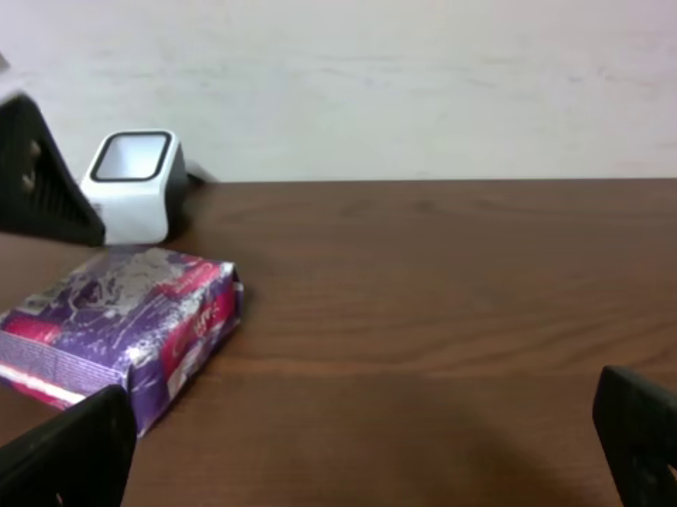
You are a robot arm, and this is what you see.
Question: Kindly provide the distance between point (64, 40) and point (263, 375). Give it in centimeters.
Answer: 46.5

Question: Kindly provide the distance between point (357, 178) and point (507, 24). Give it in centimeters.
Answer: 24.8

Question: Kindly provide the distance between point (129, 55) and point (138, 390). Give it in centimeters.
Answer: 42.6

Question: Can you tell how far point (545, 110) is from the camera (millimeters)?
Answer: 550

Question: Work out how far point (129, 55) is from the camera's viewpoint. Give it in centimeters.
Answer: 53.1

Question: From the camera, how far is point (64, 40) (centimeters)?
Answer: 52.5

